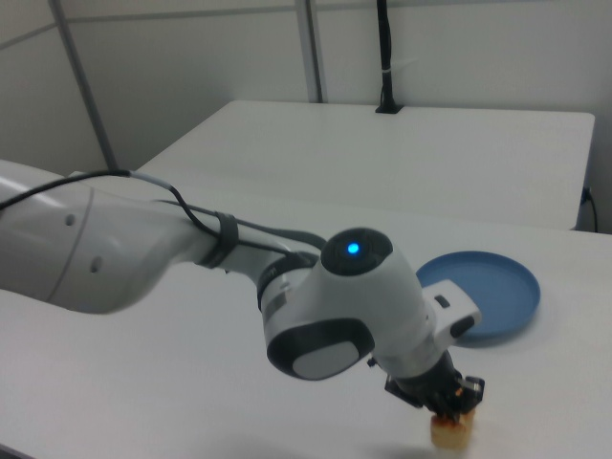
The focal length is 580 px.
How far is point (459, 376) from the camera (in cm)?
71.0
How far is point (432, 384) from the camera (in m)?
0.675
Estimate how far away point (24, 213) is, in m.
0.455
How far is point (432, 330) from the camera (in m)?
0.625
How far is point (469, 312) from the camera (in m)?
0.645
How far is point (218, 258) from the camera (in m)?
0.643
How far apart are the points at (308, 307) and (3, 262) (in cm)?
27.4
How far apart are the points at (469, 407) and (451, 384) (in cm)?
5.4
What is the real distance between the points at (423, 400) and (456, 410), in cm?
5.2
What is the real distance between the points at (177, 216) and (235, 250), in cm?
9.4
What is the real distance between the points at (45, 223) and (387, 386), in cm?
48.3
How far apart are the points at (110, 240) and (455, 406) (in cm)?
49.6
